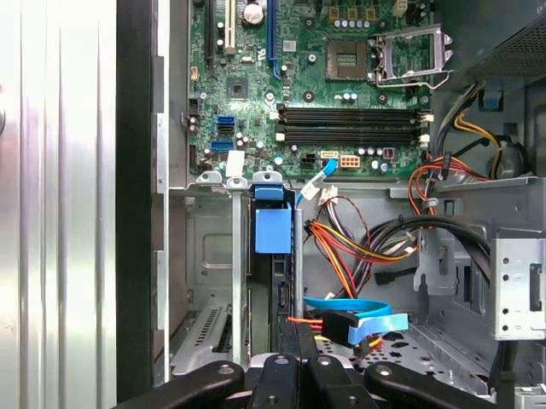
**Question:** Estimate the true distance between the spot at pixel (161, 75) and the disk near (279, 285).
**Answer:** The spot at pixel (161, 75) and the disk near (279, 285) are 141 millimeters apart.

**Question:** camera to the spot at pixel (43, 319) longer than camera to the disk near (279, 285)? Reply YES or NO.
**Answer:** YES

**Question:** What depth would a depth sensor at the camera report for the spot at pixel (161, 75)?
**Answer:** The z-distance from the camera to the spot at pixel (161, 75) is 189 millimeters.

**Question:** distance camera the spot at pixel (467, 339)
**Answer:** In this image, the depth of the spot at pixel (467, 339) is roughly 287 millimeters.

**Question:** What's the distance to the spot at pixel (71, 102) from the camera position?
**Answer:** The camera is separated from the spot at pixel (71, 102) by 353 millimeters.

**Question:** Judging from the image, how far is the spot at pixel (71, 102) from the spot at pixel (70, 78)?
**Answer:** A straight line from the spot at pixel (71, 102) to the spot at pixel (70, 78) would be 25 millimeters long.

